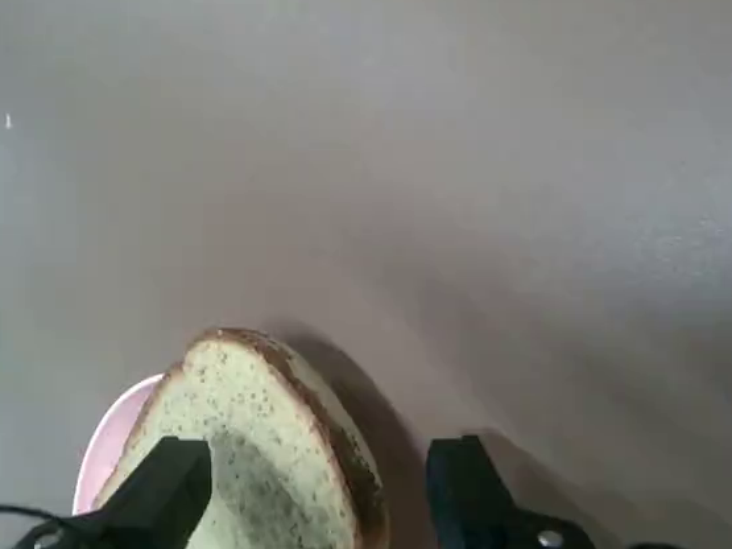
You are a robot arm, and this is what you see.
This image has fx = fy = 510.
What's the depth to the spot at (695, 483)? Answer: approximately 13.8 centimetres
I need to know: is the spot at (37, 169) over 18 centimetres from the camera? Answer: yes
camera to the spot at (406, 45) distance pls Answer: approximately 19.7 centimetres
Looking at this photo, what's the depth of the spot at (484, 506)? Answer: approximately 10.4 centimetres
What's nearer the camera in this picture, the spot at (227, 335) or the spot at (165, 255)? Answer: the spot at (227, 335)
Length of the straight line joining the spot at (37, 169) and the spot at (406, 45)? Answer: approximately 29.9 centimetres
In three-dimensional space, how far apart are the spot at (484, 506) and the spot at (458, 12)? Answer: approximately 16.4 centimetres
